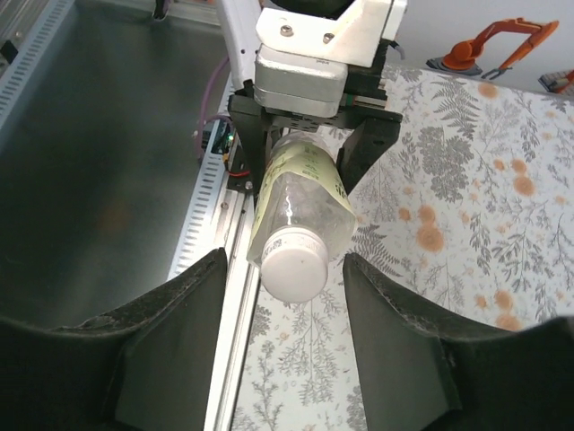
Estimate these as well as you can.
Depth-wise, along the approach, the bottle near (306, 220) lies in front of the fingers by 2.9 centimetres.
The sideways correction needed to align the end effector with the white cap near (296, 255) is 0.5 centimetres to the right.
